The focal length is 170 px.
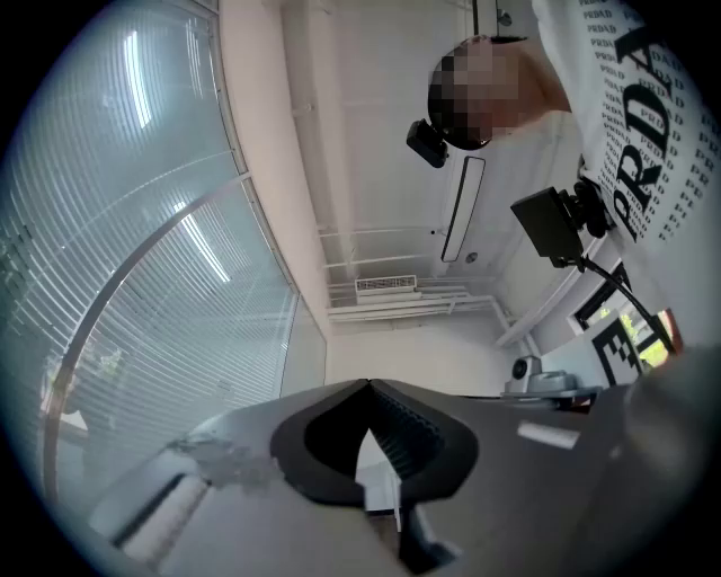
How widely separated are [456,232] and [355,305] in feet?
5.107

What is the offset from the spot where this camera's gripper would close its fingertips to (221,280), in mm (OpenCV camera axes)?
(-620, -92, 498)

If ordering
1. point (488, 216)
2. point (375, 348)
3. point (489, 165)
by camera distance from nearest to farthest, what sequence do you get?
1. point (489, 165)
2. point (488, 216)
3. point (375, 348)

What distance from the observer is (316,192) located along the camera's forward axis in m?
1.625

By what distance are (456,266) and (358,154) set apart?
2.126 meters

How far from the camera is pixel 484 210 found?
175.0 cm

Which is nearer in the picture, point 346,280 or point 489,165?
point 489,165

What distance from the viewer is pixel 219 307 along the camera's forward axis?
59.7 centimetres

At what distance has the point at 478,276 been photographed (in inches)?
104.98

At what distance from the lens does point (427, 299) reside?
7.914 feet

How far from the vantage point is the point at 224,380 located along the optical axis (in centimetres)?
58.7

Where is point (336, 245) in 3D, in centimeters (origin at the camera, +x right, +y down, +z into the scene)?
(-35.2, -56.9, 214.2)

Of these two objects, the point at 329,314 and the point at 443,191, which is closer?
the point at 443,191

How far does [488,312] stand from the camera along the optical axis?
283.1cm

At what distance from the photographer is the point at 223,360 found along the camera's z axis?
59.8 cm

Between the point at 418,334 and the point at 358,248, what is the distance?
162.5 centimetres

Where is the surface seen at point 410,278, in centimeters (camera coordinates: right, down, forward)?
(62.5, -13.5, 221.1)

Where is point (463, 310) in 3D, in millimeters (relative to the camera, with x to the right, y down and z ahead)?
(1699, 365, 2641)

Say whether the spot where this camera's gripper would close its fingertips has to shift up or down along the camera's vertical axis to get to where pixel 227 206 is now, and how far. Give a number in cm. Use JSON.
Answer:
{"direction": "up", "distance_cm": 41.2}

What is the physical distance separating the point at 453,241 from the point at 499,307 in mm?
1700

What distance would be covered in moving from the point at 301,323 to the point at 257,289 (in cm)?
72.5

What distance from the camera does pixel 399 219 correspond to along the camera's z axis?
6.232ft

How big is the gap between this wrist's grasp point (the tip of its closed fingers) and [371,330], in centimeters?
259.6

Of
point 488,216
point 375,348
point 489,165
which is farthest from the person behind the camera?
point 375,348

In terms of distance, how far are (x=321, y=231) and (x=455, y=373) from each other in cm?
279.9

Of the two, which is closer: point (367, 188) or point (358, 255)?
point (367, 188)

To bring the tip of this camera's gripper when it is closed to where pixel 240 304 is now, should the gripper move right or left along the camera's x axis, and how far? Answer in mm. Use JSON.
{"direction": "left", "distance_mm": 628}
